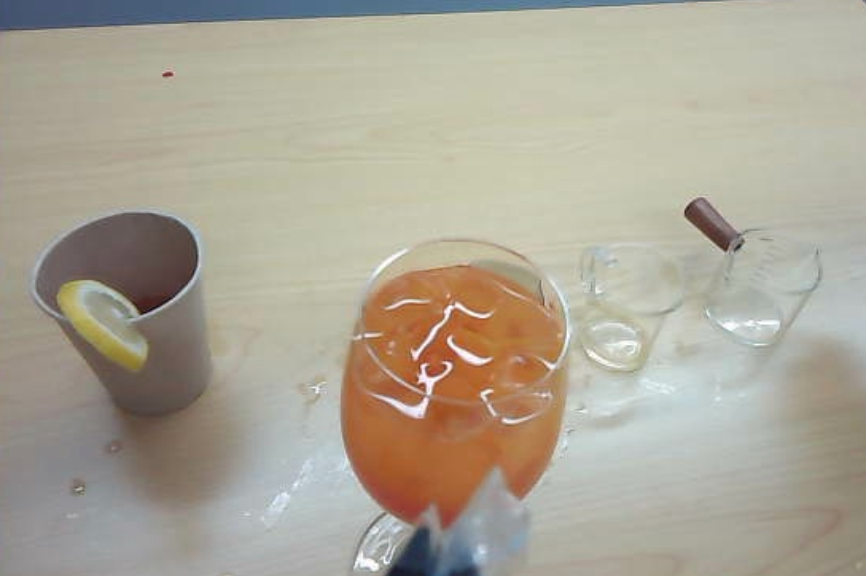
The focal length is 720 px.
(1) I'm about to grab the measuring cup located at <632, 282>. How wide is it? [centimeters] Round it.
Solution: 6 cm.
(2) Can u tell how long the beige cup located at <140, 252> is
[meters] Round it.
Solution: 0.10 m.
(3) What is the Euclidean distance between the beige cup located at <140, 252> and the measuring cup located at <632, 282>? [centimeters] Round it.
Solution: 31 cm.
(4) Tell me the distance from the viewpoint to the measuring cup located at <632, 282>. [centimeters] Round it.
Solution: 52 cm.
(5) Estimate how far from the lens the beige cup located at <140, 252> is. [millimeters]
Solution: 384 mm.
